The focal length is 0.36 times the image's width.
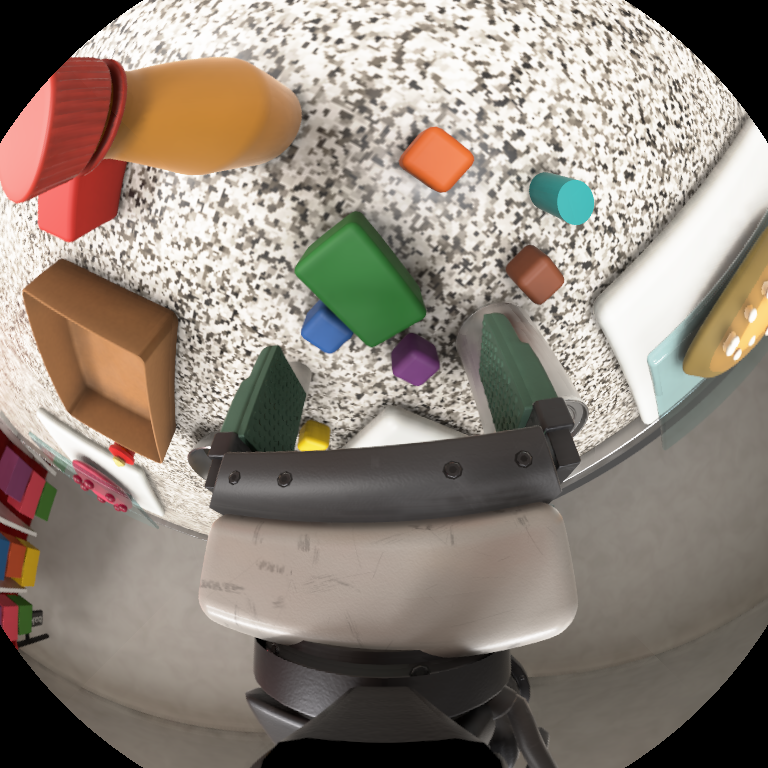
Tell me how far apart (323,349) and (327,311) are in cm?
2.9

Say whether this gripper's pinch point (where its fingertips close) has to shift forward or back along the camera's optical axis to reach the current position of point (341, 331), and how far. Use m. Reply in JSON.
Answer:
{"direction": "forward", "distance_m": 0.043}

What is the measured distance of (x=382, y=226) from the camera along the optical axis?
0.494 feet

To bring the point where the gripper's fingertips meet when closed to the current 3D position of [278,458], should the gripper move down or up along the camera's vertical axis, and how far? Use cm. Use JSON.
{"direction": "down", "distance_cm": 3.4}

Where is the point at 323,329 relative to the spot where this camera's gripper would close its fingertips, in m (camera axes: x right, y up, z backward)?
(-0.039, 0.023, -0.041)

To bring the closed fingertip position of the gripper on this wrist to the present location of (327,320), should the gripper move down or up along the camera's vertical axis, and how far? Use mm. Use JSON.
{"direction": "up", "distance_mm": 28}

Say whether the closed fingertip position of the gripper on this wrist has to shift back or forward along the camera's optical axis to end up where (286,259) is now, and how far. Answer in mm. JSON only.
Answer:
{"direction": "forward", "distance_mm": 32}

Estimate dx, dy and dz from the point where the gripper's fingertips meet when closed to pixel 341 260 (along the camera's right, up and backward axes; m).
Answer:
(-0.021, 0.050, 0.002)

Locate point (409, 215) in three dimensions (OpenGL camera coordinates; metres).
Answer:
(0.016, 0.103, -0.145)

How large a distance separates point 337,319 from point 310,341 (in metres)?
0.03

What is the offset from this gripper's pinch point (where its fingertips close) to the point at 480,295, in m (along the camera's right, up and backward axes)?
(0.072, 0.053, -0.057)

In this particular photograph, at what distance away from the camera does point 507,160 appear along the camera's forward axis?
114 millimetres

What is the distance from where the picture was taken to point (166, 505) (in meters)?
0.67

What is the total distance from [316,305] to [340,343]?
32 millimetres

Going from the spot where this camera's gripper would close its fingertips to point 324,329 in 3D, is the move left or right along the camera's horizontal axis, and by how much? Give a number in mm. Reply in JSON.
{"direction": "left", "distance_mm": 38}

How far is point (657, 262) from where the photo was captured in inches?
4.89

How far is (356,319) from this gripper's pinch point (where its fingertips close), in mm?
39

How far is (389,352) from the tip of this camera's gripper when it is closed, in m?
0.10

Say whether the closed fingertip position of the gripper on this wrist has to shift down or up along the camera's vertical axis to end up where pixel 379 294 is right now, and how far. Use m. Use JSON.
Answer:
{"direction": "up", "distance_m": 0.036}

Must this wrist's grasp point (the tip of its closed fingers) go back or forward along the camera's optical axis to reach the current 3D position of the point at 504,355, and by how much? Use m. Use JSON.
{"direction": "back", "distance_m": 0.039}
